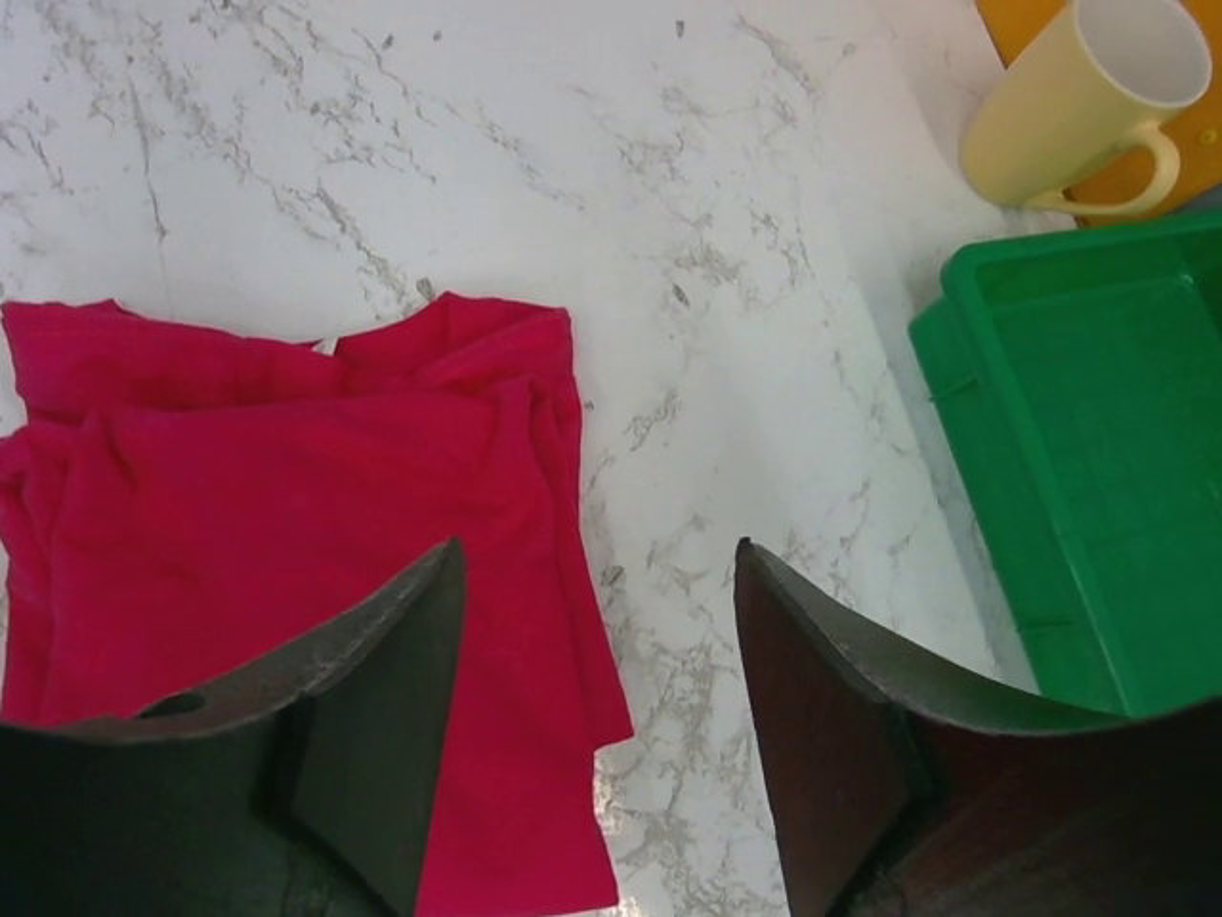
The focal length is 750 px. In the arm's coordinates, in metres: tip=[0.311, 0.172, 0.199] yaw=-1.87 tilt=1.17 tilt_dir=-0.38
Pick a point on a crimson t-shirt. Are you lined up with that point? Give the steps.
Crimson t-shirt: pixel (287, 514)
Going straight down, the gripper lands at: (524, 626)
Error right in the picture ~ -0.093 m
Error up in the picture ~ 0.041 m
Picture right, in the arm's axes = (cos(yaw), sin(yaw)) = (cos(-1.87), sin(-1.87)) = (-0.295, -0.956)
Picture up, in the arm's axes = (-sin(yaw), cos(yaw)) = (0.956, -0.295)
Move = error right * picture right + error up * picture up = -0.093 * (-0.295, -0.956) + 0.041 * (0.956, -0.295) = (0.067, 0.077) m
New position = tip + move = (0.311, 0.172) + (0.067, 0.077) = (0.378, 0.249) m
Distance to move = sqrt(0.067**2 + 0.077**2) = 0.102 m
Lined up (within 0.02 m)? 0.102 >= 0.02, so no
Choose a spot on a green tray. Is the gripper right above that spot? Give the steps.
Green tray: pixel (1091, 480)
Going straight down, the gripper lands at: (524, 626)
Error right in the picture ~ 0.319 m
Error up in the picture ~ 0.085 m
Picture right, in the arm's axes = (cos(yaw), sin(yaw)) = (cos(-1.87), sin(-1.87)) = (-0.295, -0.956)
Picture up, in the arm's axes = (-sin(yaw), cos(yaw)) = (0.956, -0.295)
Move = error right * picture right + error up * picture up = 0.319 * (-0.295, -0.956) + 0.085 * (0.956, -0.295) = (-0.013, -0.330) m
New position = tip + move = (0.311, 0.172) + (-0.013, -0.330) = (0.298, -0.158) m
Distance to move = sqrt((-0.013)**2 + (-0.330)**2) = 0.330 m
Lined up (within 0.02 m)? 0.330 >= 0.02, so no
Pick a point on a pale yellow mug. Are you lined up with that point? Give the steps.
Pale yellow mug: pixel (1079, 106)
Going straight down, the gripper lands at: (524, 626)
Error right in the picture ~ 0.270 m
Error up in the picture ~ 0.256 m
Picture right, in the arm's axes = (cos(yaw), sin(yaw)) = (cos(-1.87), sin(-1.87)) = (-0.295, -0.956)
Picture up, in the arm's axes = (-sin(yaw), cos(yaw)) = (0.956, -0.295)
Move = error right * picture right + error up * picture up = 0.270 * (-0.295, -0.956) + 0.256 * (0.956, -0.295) = (0.165, -0.334) m
New position = tip + move = (0.311, 0.172) + (0.165, -0.334) = (0.476, -0.162) m
Distance to move = sqrt(0.165**2 + (-0.334)**2) = 0.373 m
Lined up (within 0.02 m)? 0.373 >= 0.02, so no
